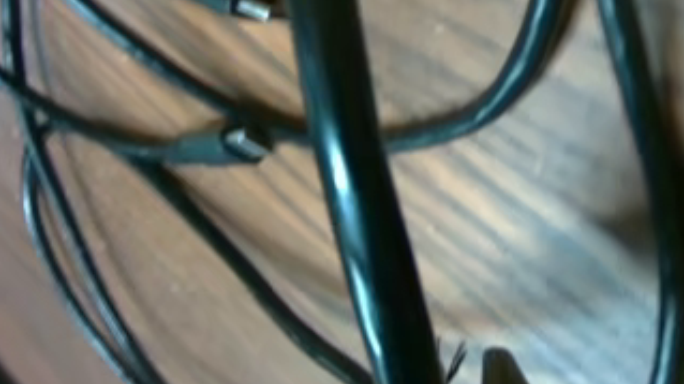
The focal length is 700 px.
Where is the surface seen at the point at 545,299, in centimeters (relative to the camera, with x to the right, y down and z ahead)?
(3.5, 1.8, 11.7)

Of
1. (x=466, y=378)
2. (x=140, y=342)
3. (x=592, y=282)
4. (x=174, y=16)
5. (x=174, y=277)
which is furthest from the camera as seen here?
(x=140, y=342)

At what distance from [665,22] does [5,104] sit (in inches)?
9.83

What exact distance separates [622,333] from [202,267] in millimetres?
134

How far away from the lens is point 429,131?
0.381 feet

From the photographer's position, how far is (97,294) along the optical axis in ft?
0.914

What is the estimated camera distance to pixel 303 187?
0.156 metres

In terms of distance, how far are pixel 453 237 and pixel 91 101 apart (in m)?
0.134

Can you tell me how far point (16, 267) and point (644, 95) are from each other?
337 millimetres

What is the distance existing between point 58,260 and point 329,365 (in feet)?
0.526

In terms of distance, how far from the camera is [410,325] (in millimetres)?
65

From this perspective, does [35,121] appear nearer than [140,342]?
Yes

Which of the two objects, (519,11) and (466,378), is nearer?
(519,11)

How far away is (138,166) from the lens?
205mm

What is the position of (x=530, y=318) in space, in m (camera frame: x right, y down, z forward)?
(0.034, 0.023, 0.122)

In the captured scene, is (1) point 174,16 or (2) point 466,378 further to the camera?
(1) point 174,16

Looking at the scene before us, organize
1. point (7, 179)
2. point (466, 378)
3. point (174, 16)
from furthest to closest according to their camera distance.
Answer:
point (7, 179)
point (174, 16)
point (466, 378)

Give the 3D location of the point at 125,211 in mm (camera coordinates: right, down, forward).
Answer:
(-66, 5, 236)

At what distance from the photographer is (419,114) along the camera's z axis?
0.120 metres

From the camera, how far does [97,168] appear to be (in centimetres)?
23.8

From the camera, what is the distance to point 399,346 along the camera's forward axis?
6.5cm

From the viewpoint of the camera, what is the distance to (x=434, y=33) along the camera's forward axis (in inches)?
4.31
